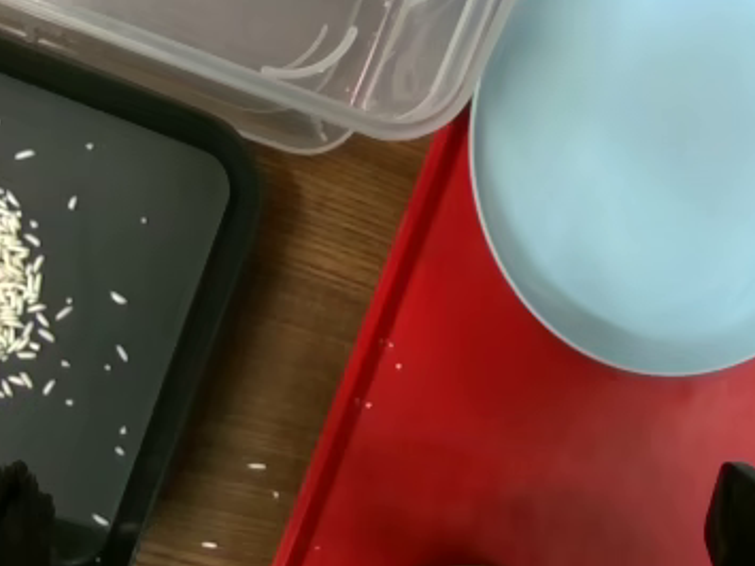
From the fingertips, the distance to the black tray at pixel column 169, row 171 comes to 18.3 centimeters.
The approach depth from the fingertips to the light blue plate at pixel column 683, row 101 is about 21.4 centimeters.
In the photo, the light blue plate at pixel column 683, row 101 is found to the right of the gripper.
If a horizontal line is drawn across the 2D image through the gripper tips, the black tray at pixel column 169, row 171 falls above it.
